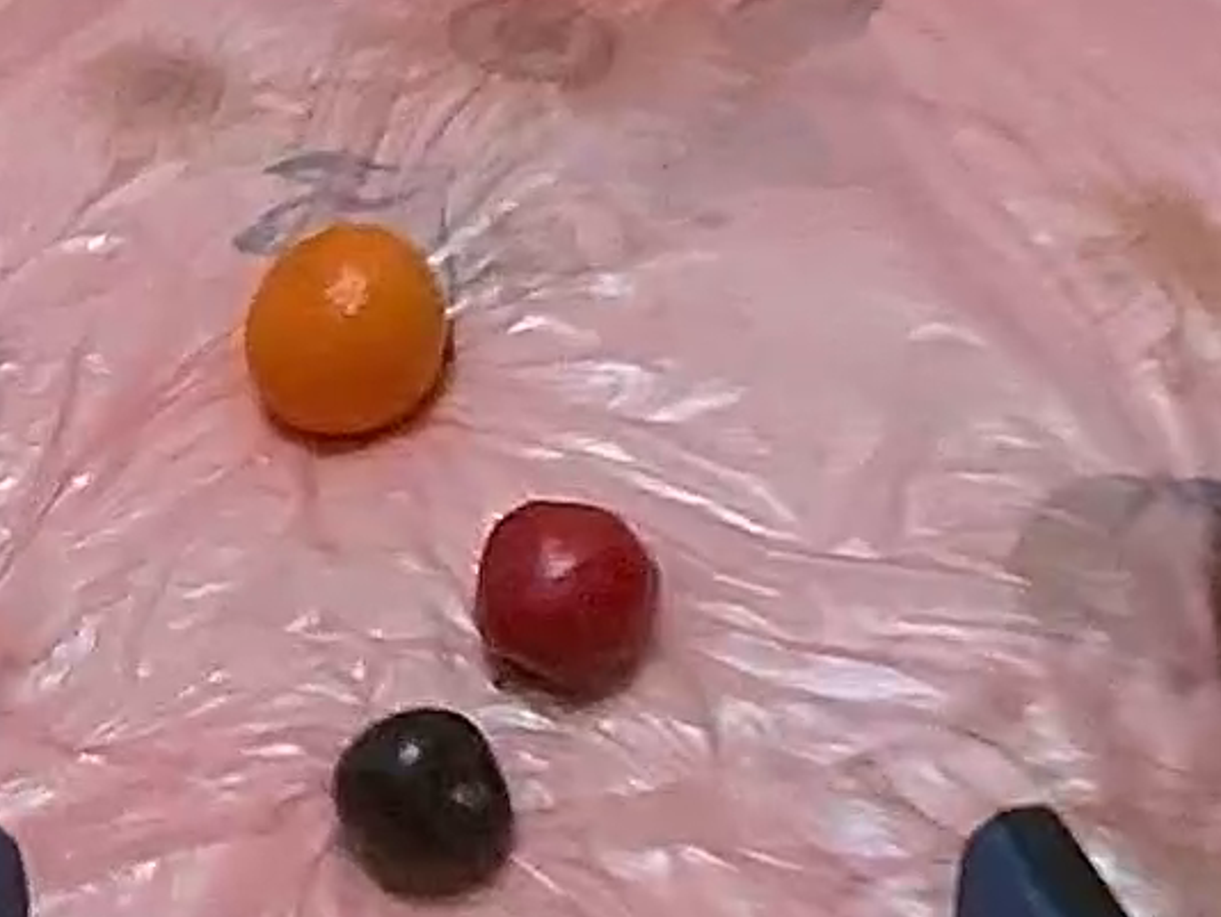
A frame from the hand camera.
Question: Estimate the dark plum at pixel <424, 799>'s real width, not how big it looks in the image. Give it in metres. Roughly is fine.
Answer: Roughly 0.03 metres

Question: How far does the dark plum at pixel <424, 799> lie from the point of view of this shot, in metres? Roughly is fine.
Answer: Roughly 0.21 metres

